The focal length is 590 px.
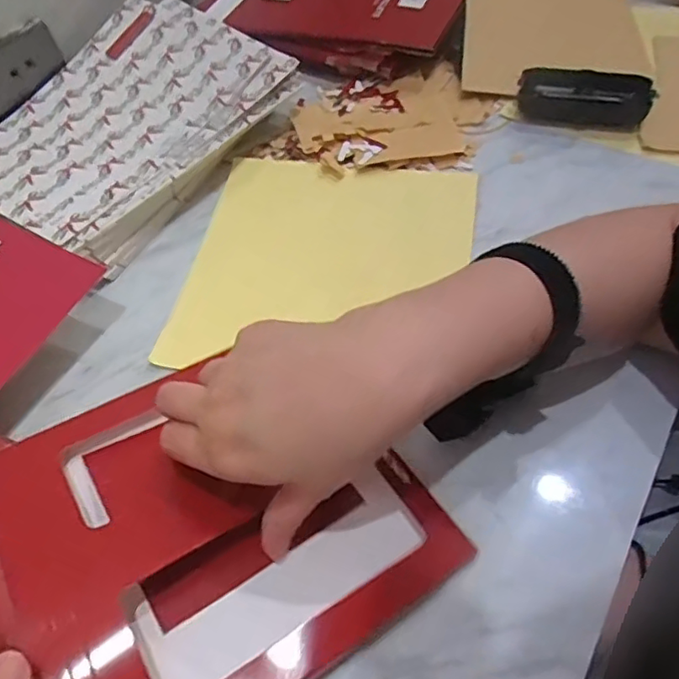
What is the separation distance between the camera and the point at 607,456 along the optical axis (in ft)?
1.15

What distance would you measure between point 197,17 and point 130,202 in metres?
0.23

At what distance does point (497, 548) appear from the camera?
1.059ft

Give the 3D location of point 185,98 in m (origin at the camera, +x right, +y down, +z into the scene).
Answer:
(-0.135, -0.210, 0.520)

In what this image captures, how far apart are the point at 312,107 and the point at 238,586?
1.417 ft

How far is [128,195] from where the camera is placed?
464 millimetres

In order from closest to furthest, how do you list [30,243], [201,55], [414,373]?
1. [414,373]
2. [30,243]
3. [201,55]

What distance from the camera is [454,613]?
0.31m

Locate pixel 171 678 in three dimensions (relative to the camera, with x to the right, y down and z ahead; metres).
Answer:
(-0.079, 0.160, 0.280)

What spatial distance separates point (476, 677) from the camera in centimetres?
28.9

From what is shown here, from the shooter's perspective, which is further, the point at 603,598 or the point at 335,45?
the point at 335,45

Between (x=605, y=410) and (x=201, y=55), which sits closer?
(x=605, y=410)

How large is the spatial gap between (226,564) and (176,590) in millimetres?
28

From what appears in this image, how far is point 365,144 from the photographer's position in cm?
52.5

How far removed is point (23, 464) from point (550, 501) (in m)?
0.30

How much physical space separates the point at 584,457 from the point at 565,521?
4.3 centimetres

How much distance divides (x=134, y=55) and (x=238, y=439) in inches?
17.37

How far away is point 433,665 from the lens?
0.965 feet

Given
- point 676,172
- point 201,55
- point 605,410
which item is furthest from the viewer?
point 201,55

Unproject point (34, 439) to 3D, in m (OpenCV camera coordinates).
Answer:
(-0.176, 0.058, 0.344)

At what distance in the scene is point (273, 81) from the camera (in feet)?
1.72

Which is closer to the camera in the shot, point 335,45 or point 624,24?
point 335,45

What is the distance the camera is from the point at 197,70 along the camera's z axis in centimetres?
53.3
